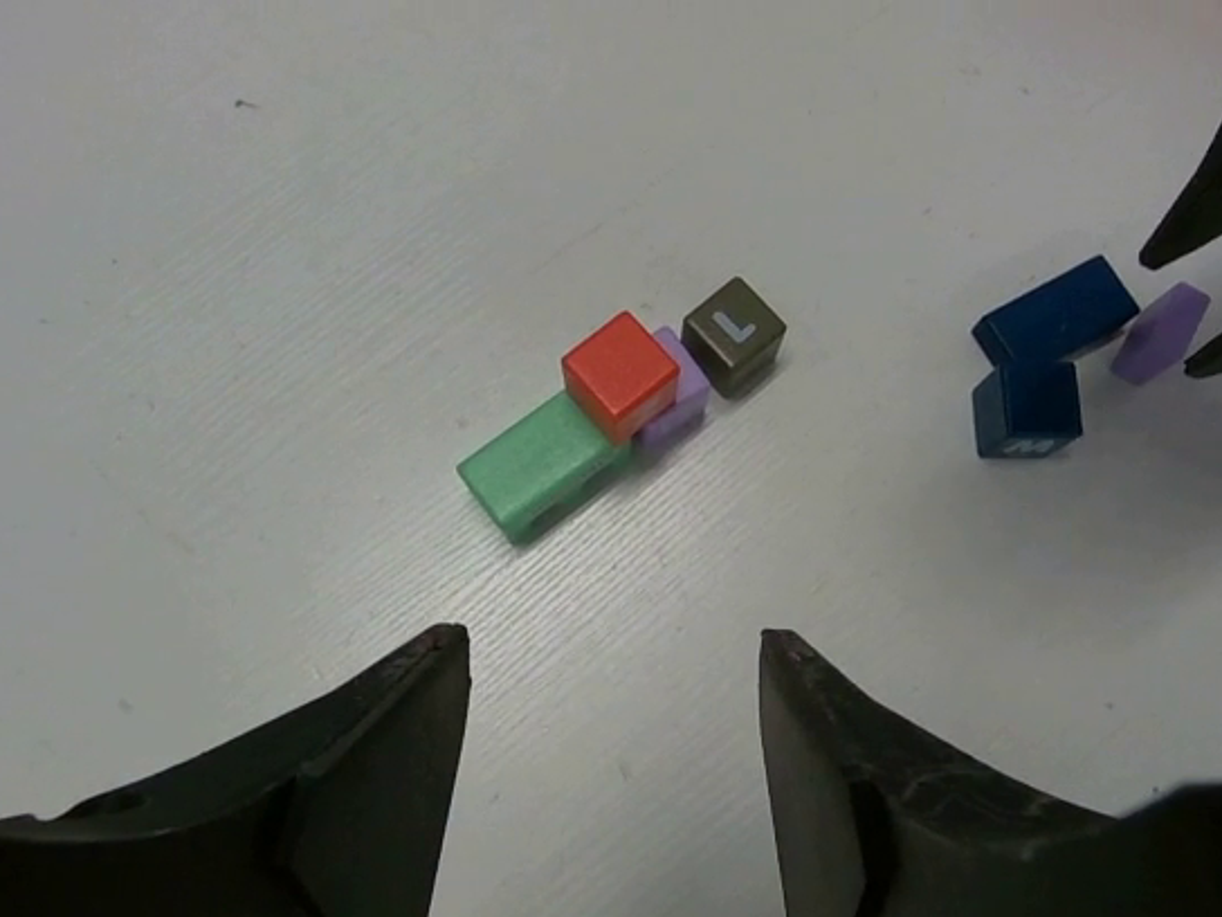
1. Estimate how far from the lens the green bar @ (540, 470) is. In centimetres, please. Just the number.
32.2
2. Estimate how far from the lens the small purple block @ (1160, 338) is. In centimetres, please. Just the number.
33.7
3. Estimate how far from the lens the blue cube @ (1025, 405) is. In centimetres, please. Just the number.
33.0
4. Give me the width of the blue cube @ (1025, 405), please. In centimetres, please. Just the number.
3.9
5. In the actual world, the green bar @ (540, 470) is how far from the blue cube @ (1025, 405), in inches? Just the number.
7.2
